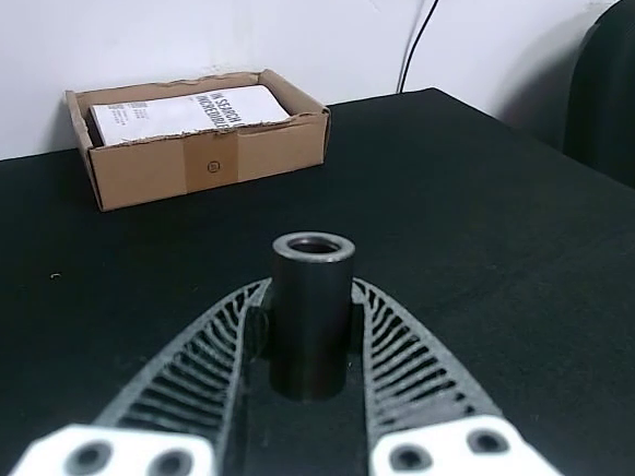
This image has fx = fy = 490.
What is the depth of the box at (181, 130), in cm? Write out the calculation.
True size: about 19.4 cm
Edge pixels: (80, 152), (317, 102)
Size in the image = sqrt((317 - 80)^2 + (152 - 102)^2) = 242 px
Distance = focal length * true size / size in the image = 490 * 19.4 / 242 = 39.3 cm
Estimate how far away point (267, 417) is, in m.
0.24
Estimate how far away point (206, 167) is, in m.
0.39
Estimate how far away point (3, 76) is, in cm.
38.2
